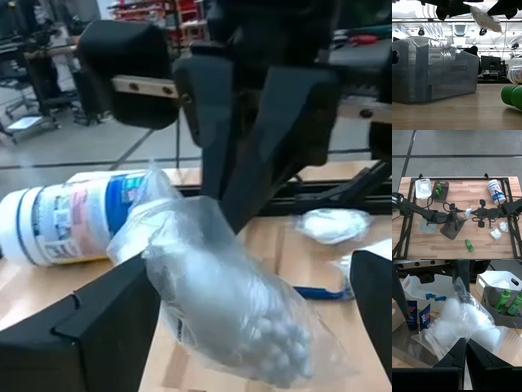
Query: Check whether the distance from the camera to the packet at (222, 280) exceeds 60 millimetres.
1: No 2: Yes
Result: 2
Query: Check whether the distance from the camera to the surface at (44, 102) exceeds 7000 millimetres.
1: No 2: Yes
Result: 1
Query: Check whether the distance from the camera to the surface at (38, 82) exceeds 2000 millimetres.
1: No 2: Yes
Result: 2
